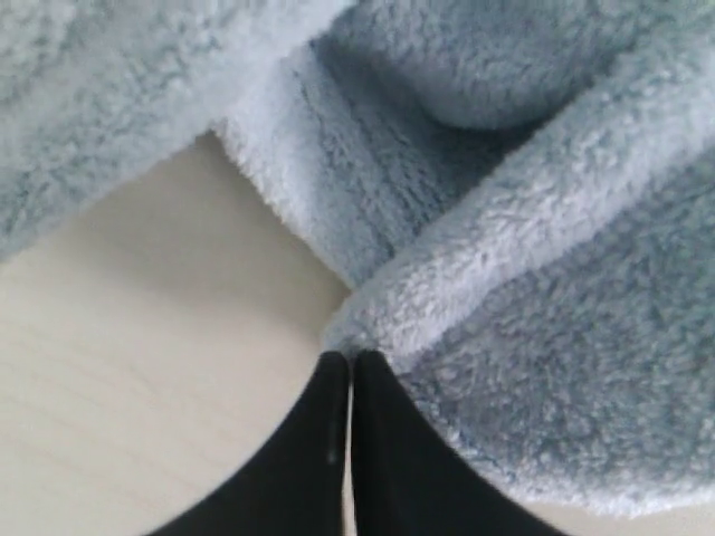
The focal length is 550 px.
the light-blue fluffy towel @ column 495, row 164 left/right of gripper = Right
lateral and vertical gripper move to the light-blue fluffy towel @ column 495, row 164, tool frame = 30 millimetres right / 47 millimetres up
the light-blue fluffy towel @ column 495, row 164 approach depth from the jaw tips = 13 millimetres
